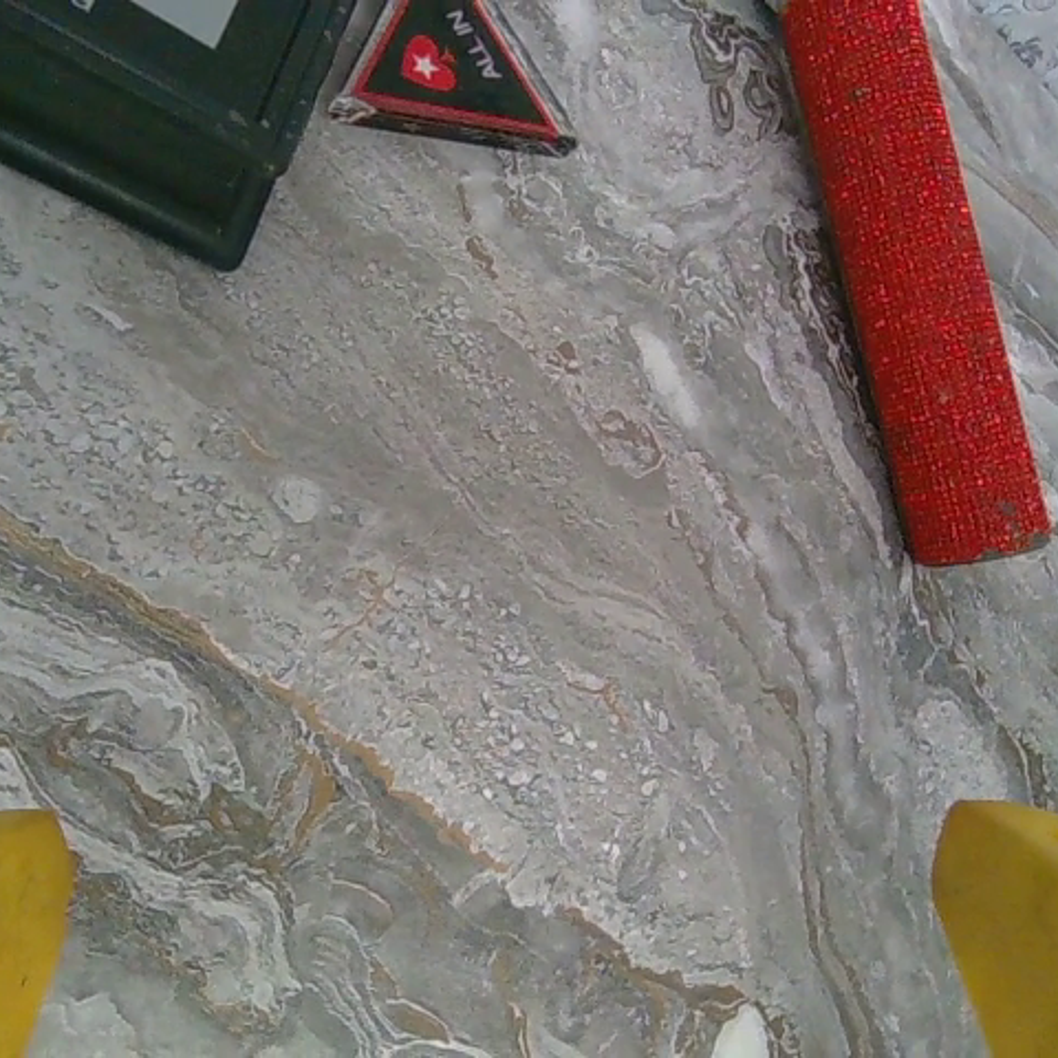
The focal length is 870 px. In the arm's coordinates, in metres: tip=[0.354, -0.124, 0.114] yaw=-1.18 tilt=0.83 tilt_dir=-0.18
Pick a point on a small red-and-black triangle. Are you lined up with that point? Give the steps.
Small red-and-black triangle: at (441, 71)
Where the gripper would land, going straight down: (257, 795)
Gap right in the image ≈ 0.034 m
Gap up in the image ≈ 0.175 m
Image right, in the arm's axes = (cos(yaw), sin(yaw)) = (cos(-1.18), sin(-1.18)) = (0.381, -0.925)
Image up, in the arm's axes = (-sin(yaw), cos(yaw)) = (0.925, 0.381)
Move = gap right × image right + gap up × image up = 0.034 × (0.381, -0.925) + 0.175 × (0.925, 0.381) = (0.175, 0.035) m
Target = tip + move = (0.354, -0.124) + (0.175, 0.035) = (0.529, -0.089) m
Distance to move = √(0.175² + 0.035²) = 0.178 m
Lined up (within 0.02 m)? 0.178 ≥ 0.02, so no
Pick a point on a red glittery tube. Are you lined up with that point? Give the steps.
Red glittery tube: at (970, 505)
Where the gripper would land, going straight down: (257, 795)
Gap right in the image ≈ 0.200 m
Gap up in the image ≈ 0.076 m
Image right, in the arm's axes = (cos(yaw), sin(yaw)) = (cos(-1.18), sin(-1.18)) = (0.381, -0.925)
Image up, in the arm's axes = (-sin(yaw), cos(yaw)) = (0.925, 0.381)
Move = gap right × image right + gap up × image up = 0.200 × (0.381, -0.925) + 0.076 × (0.925, 0.381) = (0.147, -0.156) m
Target = tip + move = (0.354, -0.124) + (0.147, -0.156) = (0.501, -0.280) m
Distance to move = √(0.147² + (-0.156)²) = 0.214 m
Lined up (within 0.02 m)? 0.214 ≥ 0.02, so no
